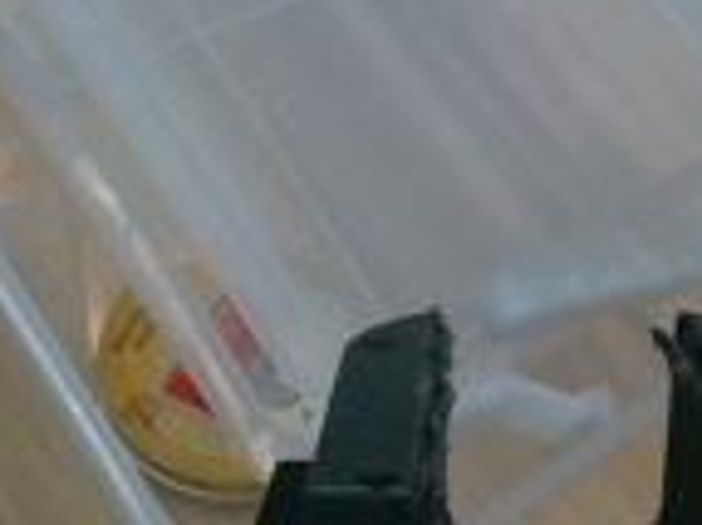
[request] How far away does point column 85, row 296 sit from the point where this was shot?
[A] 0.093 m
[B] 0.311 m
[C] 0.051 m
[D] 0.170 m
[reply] [B]
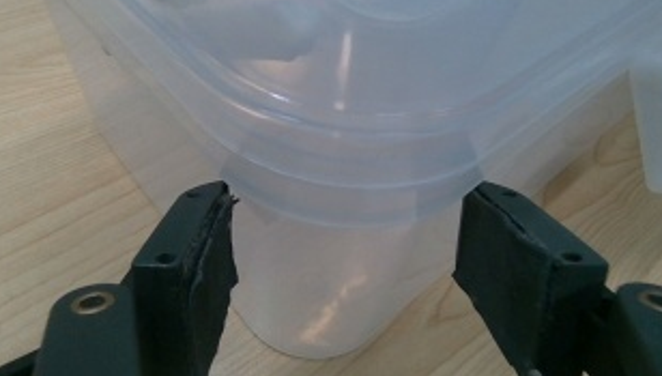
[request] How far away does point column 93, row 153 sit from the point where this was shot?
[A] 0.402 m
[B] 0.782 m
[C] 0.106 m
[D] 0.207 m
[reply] [D]
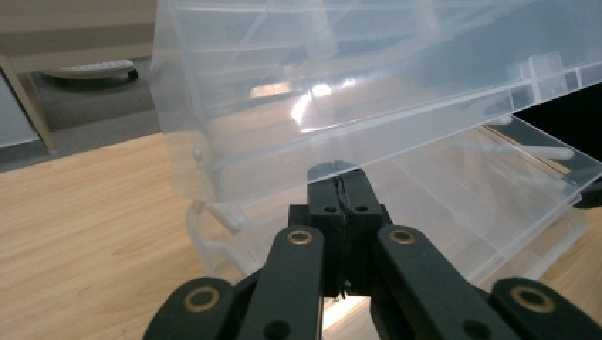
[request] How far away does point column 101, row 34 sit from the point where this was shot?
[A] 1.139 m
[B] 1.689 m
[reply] [A]
